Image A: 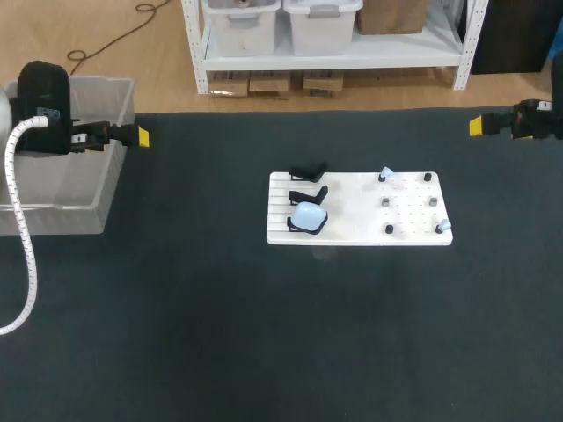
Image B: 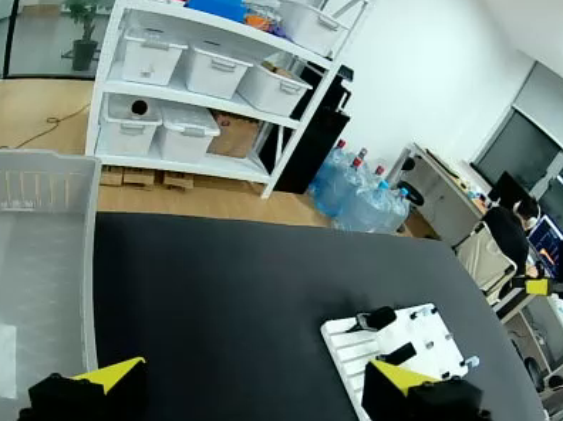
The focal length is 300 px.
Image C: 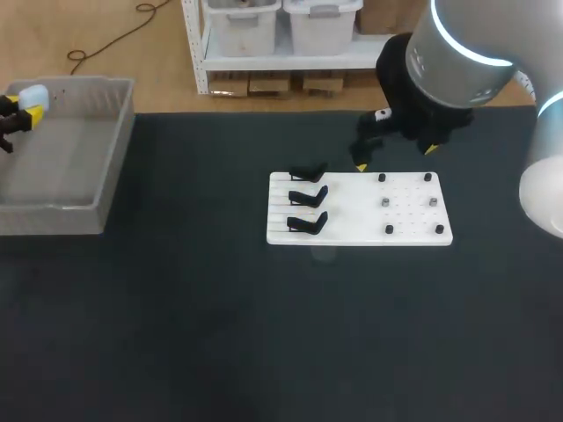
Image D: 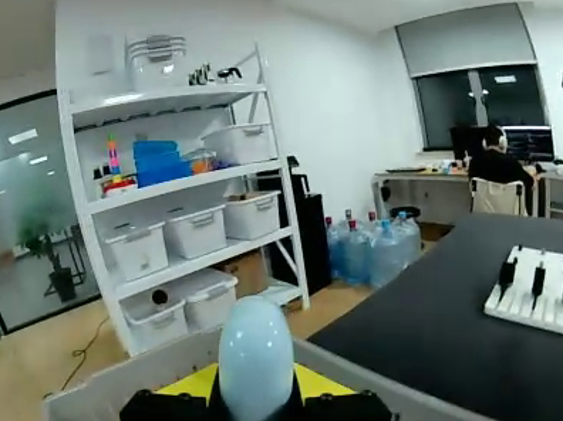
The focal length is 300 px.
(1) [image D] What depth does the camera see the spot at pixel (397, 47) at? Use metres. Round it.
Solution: approximately 3.1 m
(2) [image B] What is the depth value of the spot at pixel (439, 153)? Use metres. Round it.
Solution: approximately 2.9 m
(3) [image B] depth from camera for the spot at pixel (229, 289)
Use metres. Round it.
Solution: approximately 0.3 m
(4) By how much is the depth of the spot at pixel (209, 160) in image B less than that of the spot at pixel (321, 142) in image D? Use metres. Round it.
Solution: 0.8 m
